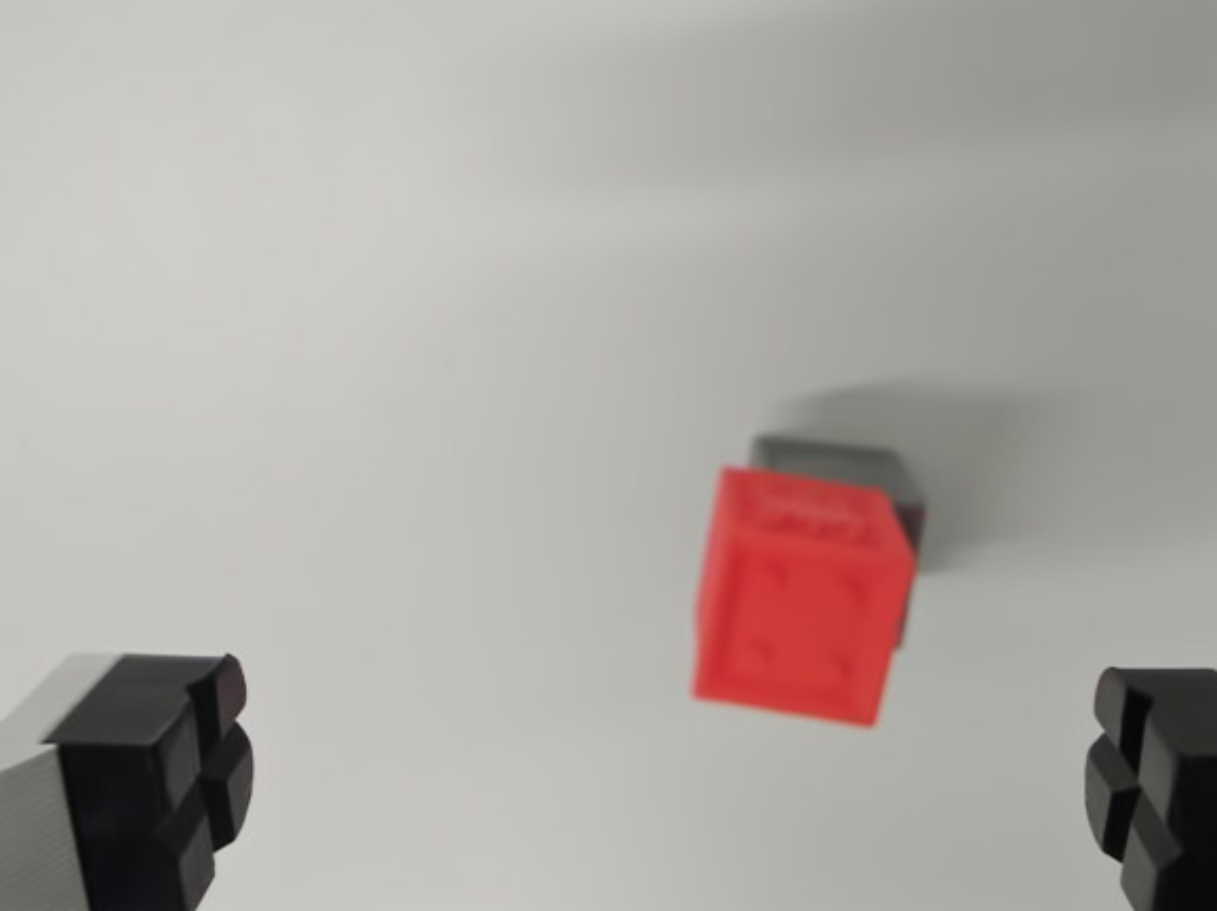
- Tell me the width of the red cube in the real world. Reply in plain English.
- The span of the red cube from edge to edge is 5.7 cm.
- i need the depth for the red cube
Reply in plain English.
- Measured from the camera, the red cube is 29.9 cm away.
